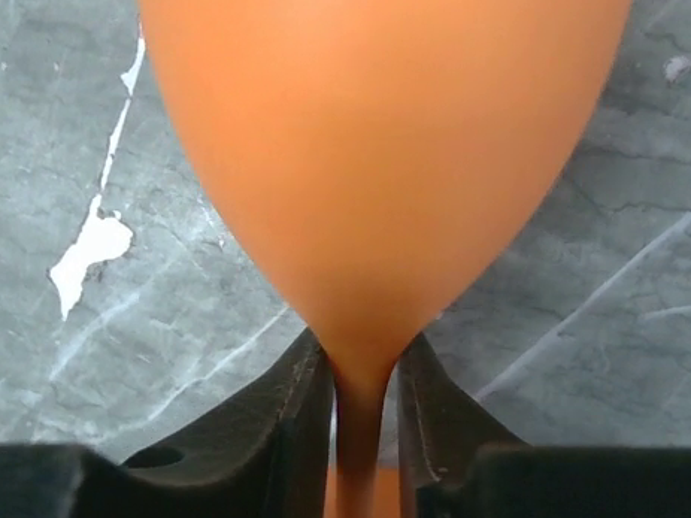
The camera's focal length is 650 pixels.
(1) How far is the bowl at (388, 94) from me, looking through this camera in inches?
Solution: 3.5 in
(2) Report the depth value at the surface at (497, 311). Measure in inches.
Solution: 6.4 in
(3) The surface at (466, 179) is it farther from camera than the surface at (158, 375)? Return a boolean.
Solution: false
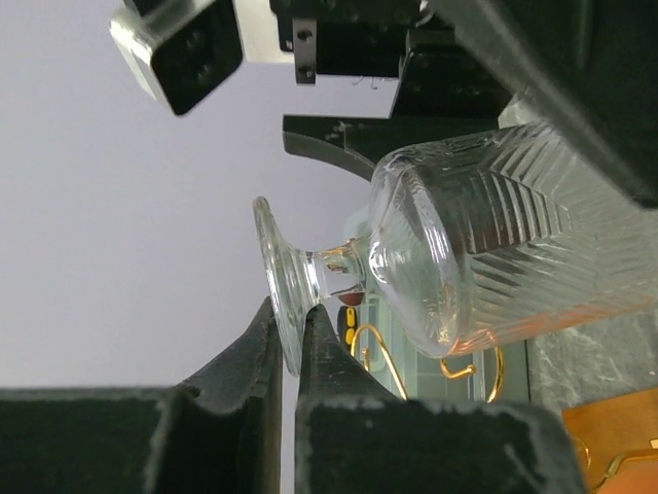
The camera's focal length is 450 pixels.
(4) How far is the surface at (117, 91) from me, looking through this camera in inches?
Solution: 28.4 in
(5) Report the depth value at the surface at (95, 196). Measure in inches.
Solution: 26.8 in
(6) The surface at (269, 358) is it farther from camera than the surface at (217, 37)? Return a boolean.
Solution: false
